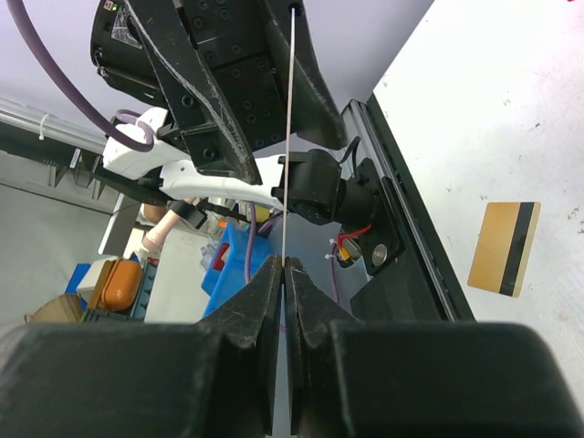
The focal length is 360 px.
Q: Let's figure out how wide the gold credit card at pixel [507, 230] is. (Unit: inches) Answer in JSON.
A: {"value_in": 1.9}
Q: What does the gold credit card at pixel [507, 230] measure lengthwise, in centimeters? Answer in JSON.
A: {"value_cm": 8.4}
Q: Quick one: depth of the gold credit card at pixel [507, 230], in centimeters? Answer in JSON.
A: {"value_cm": 32.6}
